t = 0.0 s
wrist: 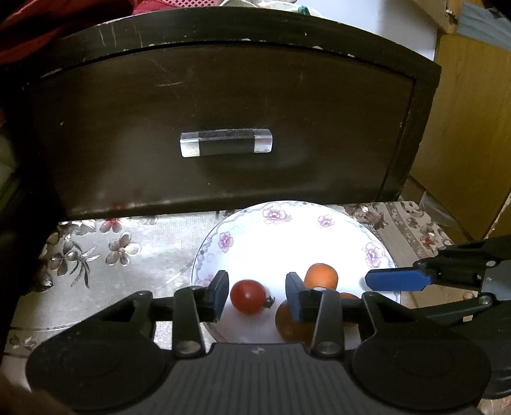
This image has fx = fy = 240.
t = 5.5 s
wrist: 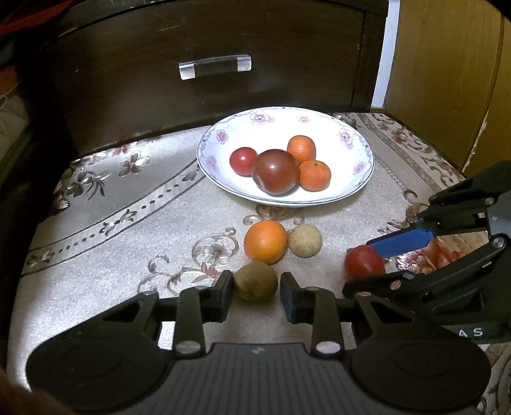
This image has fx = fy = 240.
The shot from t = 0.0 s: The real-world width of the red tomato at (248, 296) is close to 2.8 cm.
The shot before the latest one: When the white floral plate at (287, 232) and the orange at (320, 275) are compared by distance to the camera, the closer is the orange.
